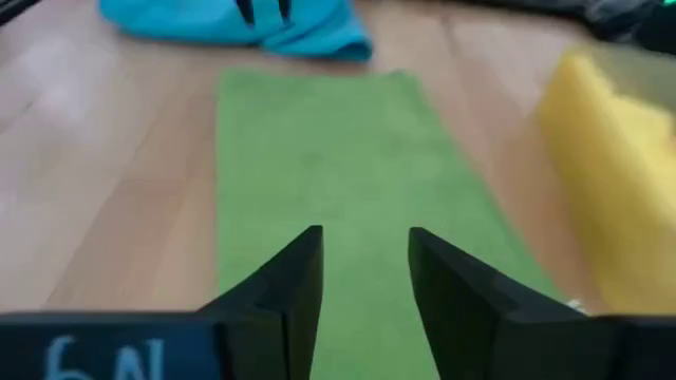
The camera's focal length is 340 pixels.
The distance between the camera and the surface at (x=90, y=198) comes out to 22.1 cm.
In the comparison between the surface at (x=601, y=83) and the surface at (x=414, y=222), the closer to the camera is the surface at (x=414, y=222).
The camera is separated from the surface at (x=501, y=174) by 28.5 cm.
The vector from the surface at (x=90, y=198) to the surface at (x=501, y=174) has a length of 30.4 cm.
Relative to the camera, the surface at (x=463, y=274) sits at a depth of 7.3 cm.
